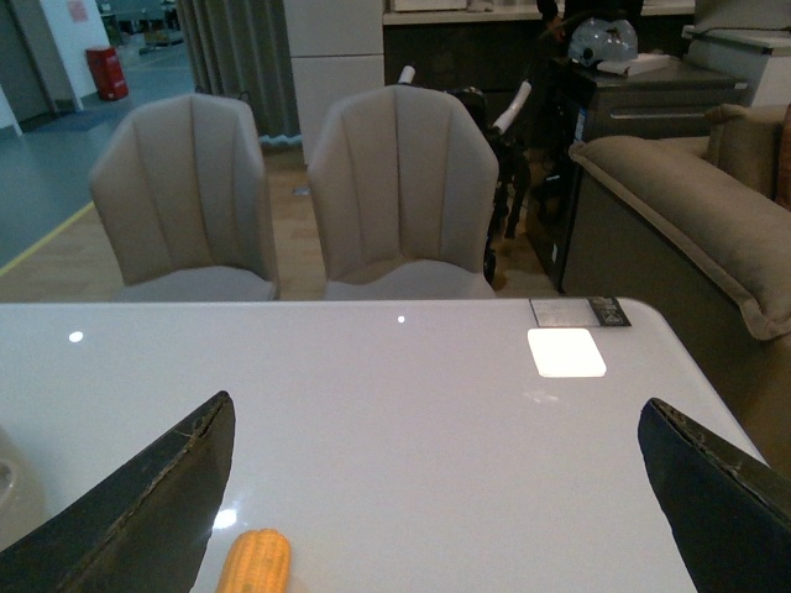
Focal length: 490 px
To line the gripper up with the corn, it needs to move 114 mm to the left.
In the wrist camera image, the vertical offset of the corn from the gripper's pointing line is 289 mm down.
Ignoring sideways offset, the corn is ahead of the fingertips along the gripper's pointing direction by 142 mm.
